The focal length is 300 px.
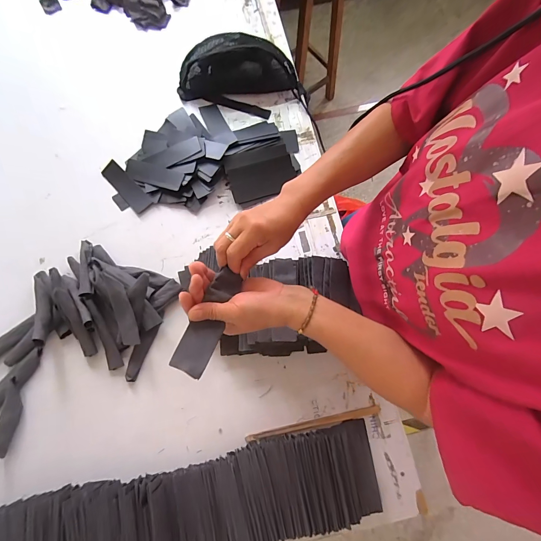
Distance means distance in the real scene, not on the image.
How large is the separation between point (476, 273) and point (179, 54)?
96.9 cm

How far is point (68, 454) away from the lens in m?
0.584

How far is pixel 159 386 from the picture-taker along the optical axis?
618 millimetres

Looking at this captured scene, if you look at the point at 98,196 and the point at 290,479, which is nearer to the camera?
the point at 290,479

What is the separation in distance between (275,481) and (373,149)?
572 millimetres

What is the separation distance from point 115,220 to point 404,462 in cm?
80.6

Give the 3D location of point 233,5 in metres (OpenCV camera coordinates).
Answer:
(-0.105, -0.748, 0.866)

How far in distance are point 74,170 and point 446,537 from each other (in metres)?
2.077

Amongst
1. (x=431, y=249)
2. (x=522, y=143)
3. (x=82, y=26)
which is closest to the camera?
(x=522, y=143)

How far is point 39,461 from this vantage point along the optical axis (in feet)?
1.904

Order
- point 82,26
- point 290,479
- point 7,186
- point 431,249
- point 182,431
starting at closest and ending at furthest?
point 431,249, point 290,479, point 182,431, point 7,186, point 82,26

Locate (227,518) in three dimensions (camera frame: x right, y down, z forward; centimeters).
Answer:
(-7.7, 44.2, 53.5)

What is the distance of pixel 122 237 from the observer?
699 millimetres

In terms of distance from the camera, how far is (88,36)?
2.857ft

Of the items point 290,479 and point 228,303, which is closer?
point 228,303

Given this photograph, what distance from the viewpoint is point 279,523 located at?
0.529 m

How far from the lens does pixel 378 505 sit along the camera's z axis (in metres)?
0.557

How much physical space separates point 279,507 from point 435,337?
0.449 meters

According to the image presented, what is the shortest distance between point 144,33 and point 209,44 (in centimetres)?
25.7

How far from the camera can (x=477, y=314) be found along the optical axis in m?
0.243

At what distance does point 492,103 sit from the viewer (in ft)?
0.851

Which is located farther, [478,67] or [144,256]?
[144,256]

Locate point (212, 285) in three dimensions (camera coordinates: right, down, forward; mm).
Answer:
(-75, 19, 392)
